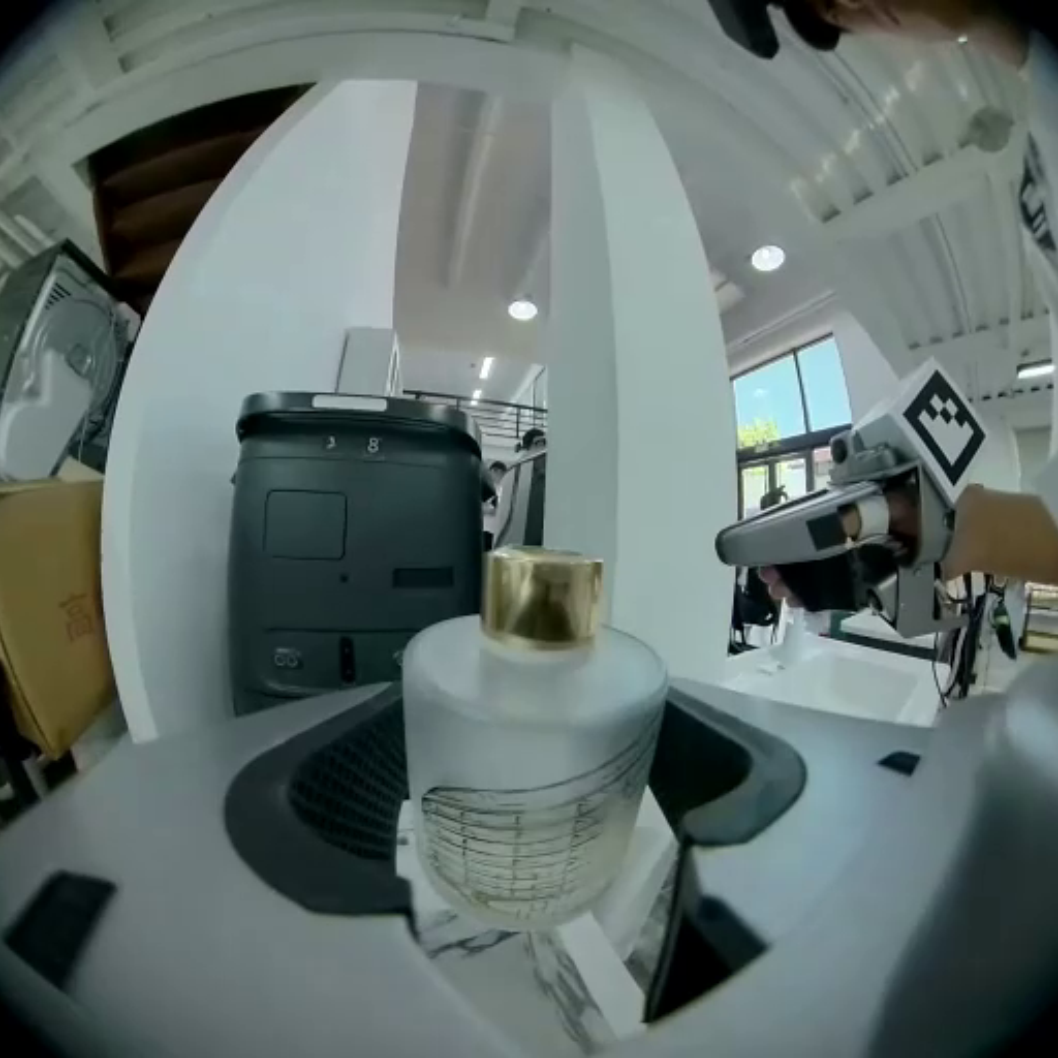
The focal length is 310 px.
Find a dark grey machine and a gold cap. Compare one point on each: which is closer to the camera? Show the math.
Dark grey machine: pixel (341, 548), depth ≈ 49.6 cm
Gold cap: pixel (544, 598), depth ≈ 8.4 cm
Compare the depths: 8.4 < 49.6
Closer to the camera: gold cap
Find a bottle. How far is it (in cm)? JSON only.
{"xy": [534, 769], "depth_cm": 7.2}
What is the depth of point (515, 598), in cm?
8.5
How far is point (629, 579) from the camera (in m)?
0.327
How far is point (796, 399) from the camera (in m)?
3.863
